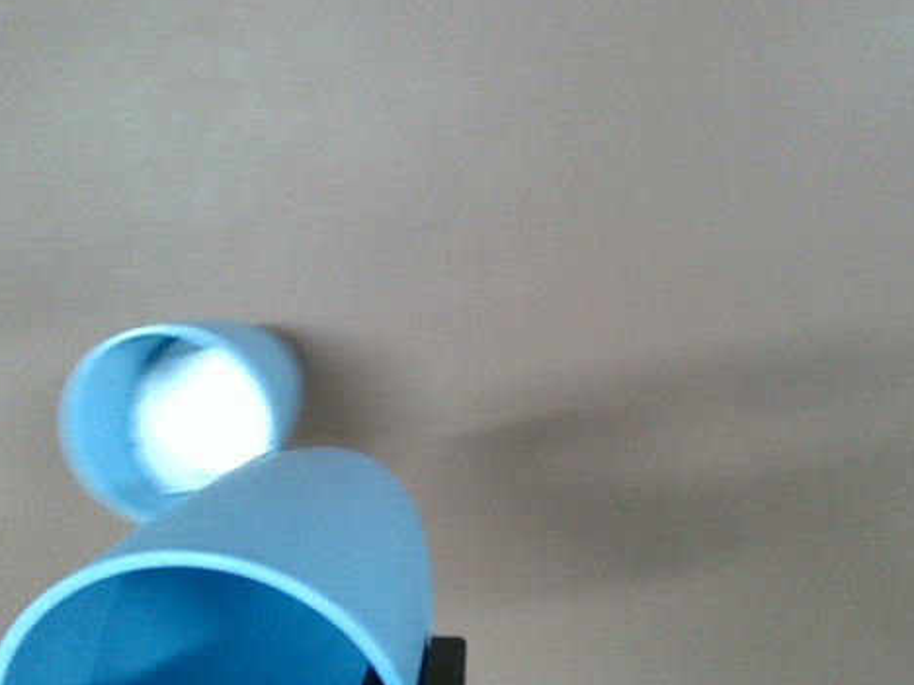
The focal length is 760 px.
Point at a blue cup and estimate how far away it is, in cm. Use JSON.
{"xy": [237, 619], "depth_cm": 20.1}
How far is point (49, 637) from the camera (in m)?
0.142
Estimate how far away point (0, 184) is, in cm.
35.9
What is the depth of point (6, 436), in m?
0.389
